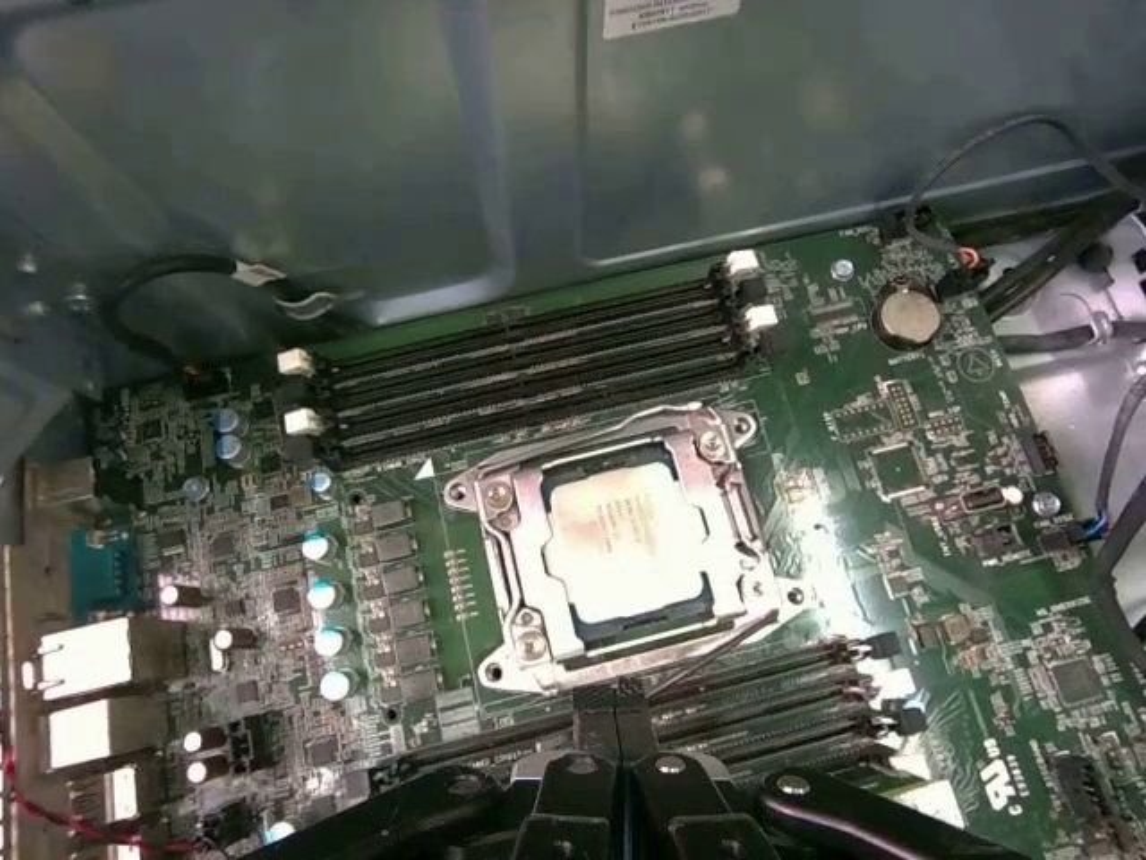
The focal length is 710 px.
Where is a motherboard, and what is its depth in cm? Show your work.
Pixel: (367, 547)
Edges: (72, 540), (1086, 543)
Size in pixels = sqrt((1086 - 72)^2 + (543 - 540)^2) = 1014 px
Actual size ≈ 31.0 cm
Distance = focal length * actual size / size in pixels = 710 * 31.0 / 1014 = 21.7 cm
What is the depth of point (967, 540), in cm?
22.2
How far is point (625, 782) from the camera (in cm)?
11.5
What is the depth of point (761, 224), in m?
0.24
